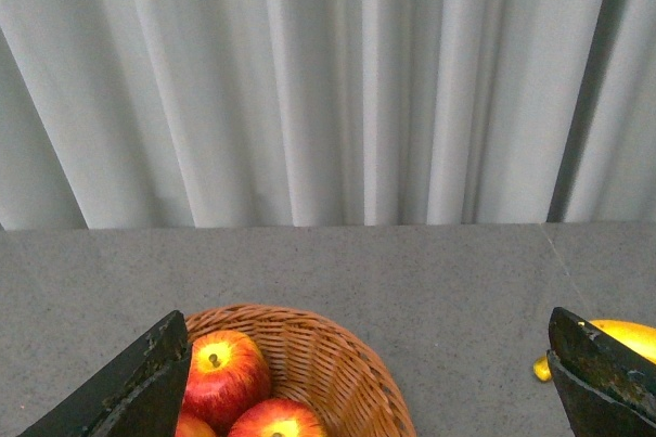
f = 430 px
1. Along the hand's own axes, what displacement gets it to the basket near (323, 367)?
Left: 5 mm, down: 203 mm, forward: 166 mm.
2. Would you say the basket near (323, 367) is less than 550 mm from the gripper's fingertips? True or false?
True.
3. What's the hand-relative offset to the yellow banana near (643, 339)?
Right: 261 mm, down: 192 mm, forward: 183 mm.
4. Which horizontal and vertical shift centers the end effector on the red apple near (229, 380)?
Left: 72 mm, down: 176 mm.
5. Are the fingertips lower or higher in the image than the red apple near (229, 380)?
Higher.
